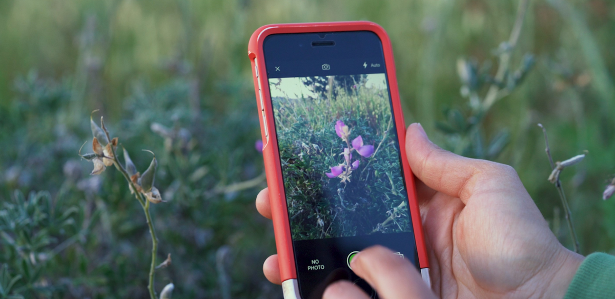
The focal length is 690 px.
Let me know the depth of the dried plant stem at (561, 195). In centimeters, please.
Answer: That's 34.7 cm.
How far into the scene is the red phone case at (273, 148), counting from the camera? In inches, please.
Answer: Close to 14.8 in.
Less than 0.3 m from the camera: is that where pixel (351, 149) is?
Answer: no
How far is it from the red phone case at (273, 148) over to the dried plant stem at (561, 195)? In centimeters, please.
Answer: That's roughly 15.0 cm.
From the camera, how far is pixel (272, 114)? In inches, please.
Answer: 15.0 in or so.
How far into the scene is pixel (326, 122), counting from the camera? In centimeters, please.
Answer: Approximately 38.6 cm.
